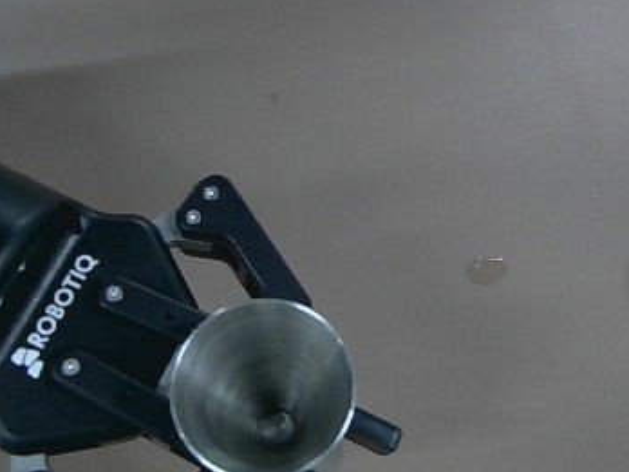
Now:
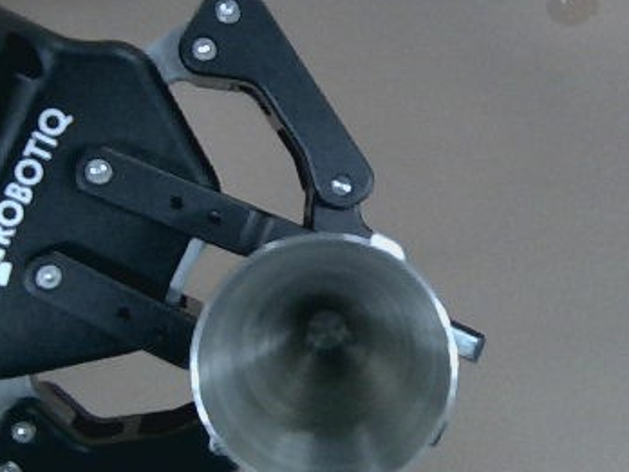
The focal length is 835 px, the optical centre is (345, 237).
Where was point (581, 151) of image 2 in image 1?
[502, 387]
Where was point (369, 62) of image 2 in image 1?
hidden
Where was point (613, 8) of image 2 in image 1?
[520, 270]
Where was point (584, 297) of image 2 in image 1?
out of view
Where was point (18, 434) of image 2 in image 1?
moved
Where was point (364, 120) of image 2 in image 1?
hidden
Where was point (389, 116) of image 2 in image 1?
hidden
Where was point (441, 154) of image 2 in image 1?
[379, 391]
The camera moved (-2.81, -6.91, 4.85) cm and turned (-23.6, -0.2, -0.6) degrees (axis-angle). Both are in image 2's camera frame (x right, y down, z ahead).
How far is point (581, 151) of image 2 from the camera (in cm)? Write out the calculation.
In image 1: (502, 387)
Lens distortion: small
Without the rotation = (502, 387) rotated by (23.6, 0.2, 0.6) degrees = (507, 40)
Parallax in y = 40 - 151 = -111 px
Pixels from centre = 40 - 237 = -197 px
Depth = (focal length * move down - pixels from centre * move ahead) / parallax = (835 * (-6.91) - (-197) * 4.85) / (-111) = (-5769.85 - (-955.45)) / (-111) = -4814.4 / (-111) = 43.4 cm
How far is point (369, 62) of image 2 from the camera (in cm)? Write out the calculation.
In image 1: hidden, so can't triangulate
Estimated depth ≈ 43.8 cm
